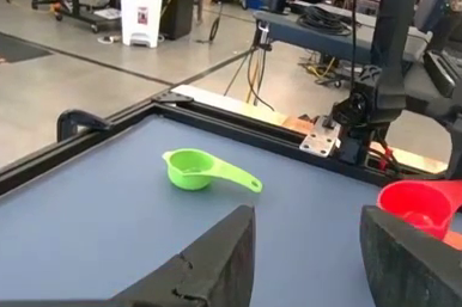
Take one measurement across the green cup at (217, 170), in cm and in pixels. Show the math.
Real span ≈ 10.6 cm
Edge pixels: (167, 169), (246, 172)
Apparent span = √((246 − 167)² + (172 − 169)²) = 79 px
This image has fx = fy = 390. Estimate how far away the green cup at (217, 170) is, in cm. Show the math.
Distance = focal length × real span ÷ apparent span = 390 × 10.6 ÷ 79 = 52.3 cm
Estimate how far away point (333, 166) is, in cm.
64.4
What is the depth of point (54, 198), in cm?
45.6
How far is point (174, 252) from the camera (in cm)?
41.9
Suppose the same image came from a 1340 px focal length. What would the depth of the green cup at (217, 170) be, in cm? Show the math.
Distance = focal length × real span ÷ apparent span = 1340 × 10.6 ÷ 79 = 179.8 cm
